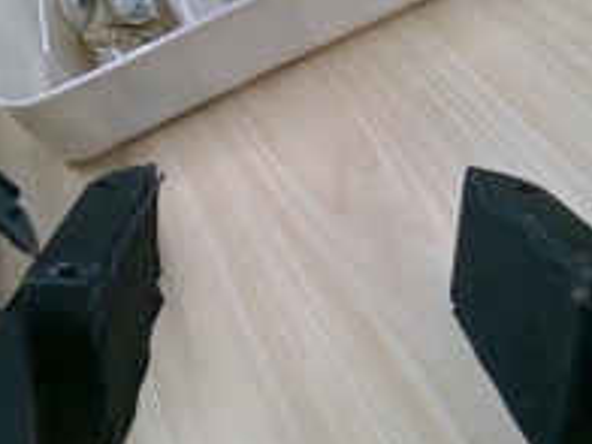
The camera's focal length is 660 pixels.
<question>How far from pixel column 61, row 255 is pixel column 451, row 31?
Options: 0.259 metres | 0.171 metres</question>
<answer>0.259 metres</answer>
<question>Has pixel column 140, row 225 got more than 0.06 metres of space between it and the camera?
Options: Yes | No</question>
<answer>Yes</answer>
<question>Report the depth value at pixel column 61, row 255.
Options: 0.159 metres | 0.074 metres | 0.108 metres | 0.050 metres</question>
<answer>0.074 metres</answer>
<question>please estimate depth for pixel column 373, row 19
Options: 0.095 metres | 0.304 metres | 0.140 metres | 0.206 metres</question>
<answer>0.304 metres</answer>
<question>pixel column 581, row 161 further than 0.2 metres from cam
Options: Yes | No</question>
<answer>Yes</answer>
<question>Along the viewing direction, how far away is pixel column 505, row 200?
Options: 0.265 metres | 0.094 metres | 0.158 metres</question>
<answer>0.094 metres</answer>
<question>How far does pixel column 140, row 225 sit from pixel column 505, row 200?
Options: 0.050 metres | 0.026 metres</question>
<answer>0.050 metres</answer>
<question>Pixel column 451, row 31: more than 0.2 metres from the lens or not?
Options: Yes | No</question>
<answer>Yes</answer>
